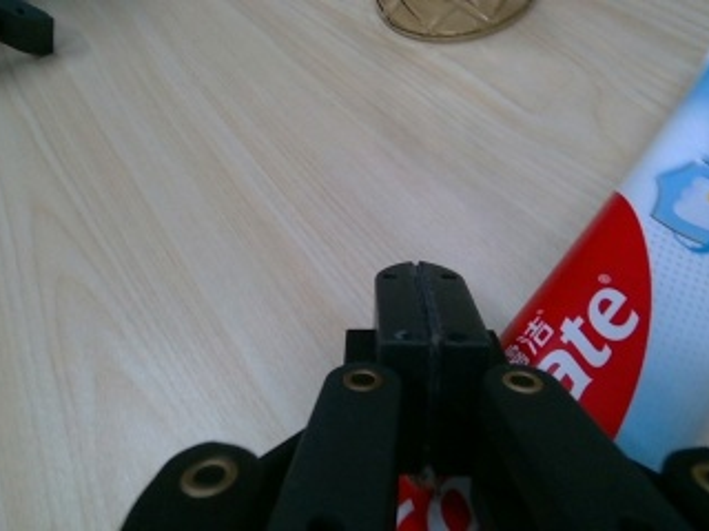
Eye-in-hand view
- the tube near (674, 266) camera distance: 0.108 m
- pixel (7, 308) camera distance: 0.168 m
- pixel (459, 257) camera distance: 0.142 m
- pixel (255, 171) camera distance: 0.176 m
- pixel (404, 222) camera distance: 0.152 m
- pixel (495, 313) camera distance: 0.132 m
